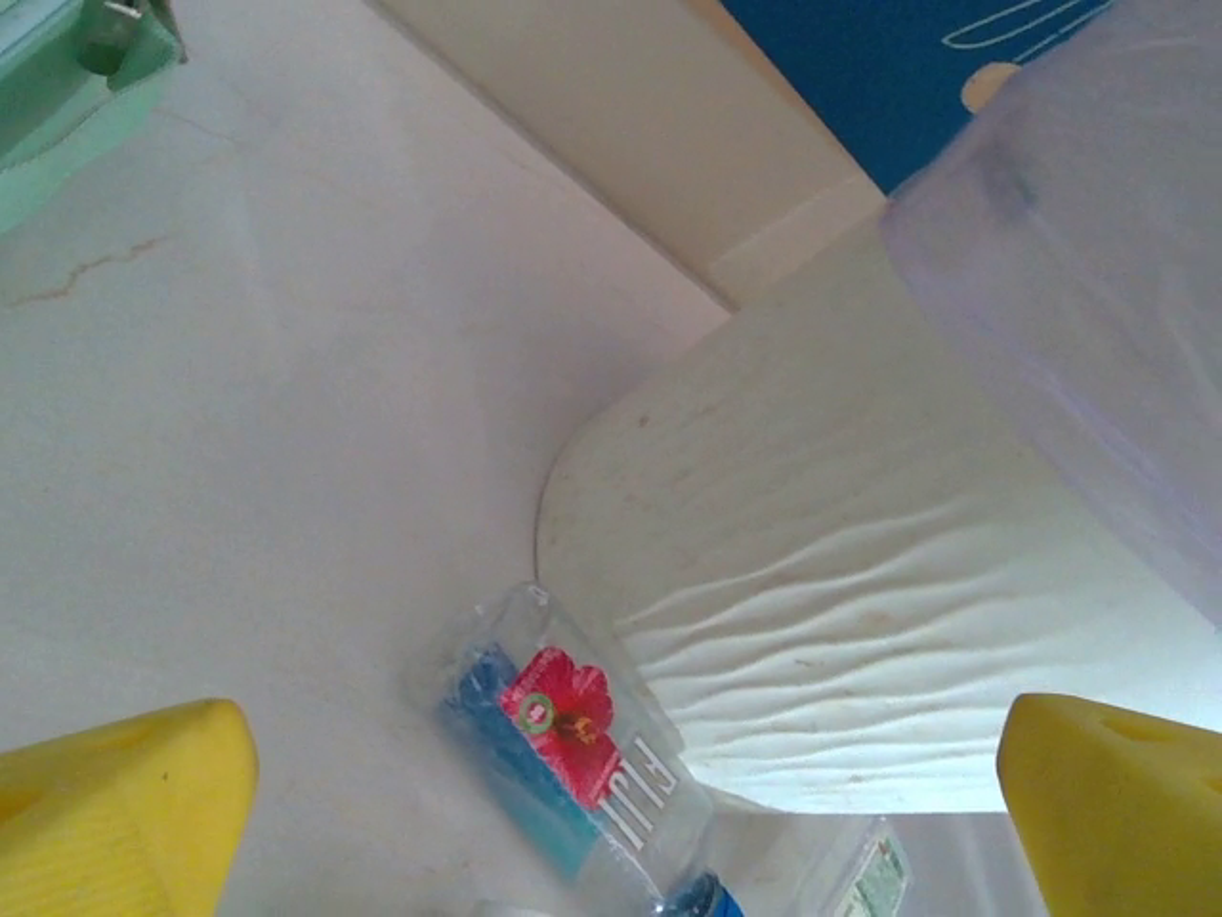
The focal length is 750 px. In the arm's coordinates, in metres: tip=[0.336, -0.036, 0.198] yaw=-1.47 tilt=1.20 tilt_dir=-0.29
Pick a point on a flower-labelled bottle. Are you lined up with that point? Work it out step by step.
Flower-labelled bottle: at (569, 753)
Spot straight below the gripper: (155, 857)
Gap right in the picture: about 0.103 m
Gap up in the picture: about 0.035 m
Picture right, in the arm's axes = (cos(yaw), sin(yaw)) = (cos(-1.47), sin(-1.47)) = (0.101, -0.995)
Picture up, in the arm's axes = (-sin(yaw), cos(yaw)) = (0.995, 0.101)
Move = gap right * picture right + gap up * picture up = 0.103 * (0.101, -0.995) + 0.035 * (0.995, 0.101) = (0.045, -0.099) m
Goal = tip + move = (0.336, -0.036) + (0.045, -0.099) = (0.381, -0.135) m
Length of the move = sqrt(0.045^2 + (-0.099)^2) = 0.109 m
Lined up (within 0.02 m)? 0.109 >= 0.02, so no
